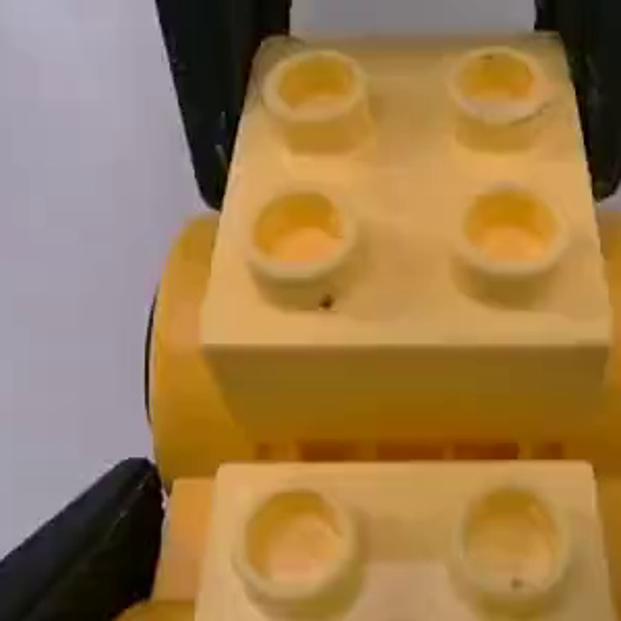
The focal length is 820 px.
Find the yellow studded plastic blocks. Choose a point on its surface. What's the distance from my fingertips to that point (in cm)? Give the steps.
Where the fingertips would meet: pixel (418, 501), depth ≈ 9.5 cm
Yellow studded plastic blocks: pixel (404, 297), depth ≈ 6.8 cm
Ahead = object depth − fingertip depth = 6.8 − 9.5 = -2.7 cm
Right of the fingertips ≈ -0.1 cm
Down from the fingertips ≈ -2.7 cm
Total distance = √(ahead² + right² + down²) = √((-2.7)² + (-0.1)² + (-2.7)²) = 3.8 cm
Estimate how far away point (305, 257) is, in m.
0.071
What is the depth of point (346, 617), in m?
0.062
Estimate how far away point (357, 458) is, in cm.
7.7
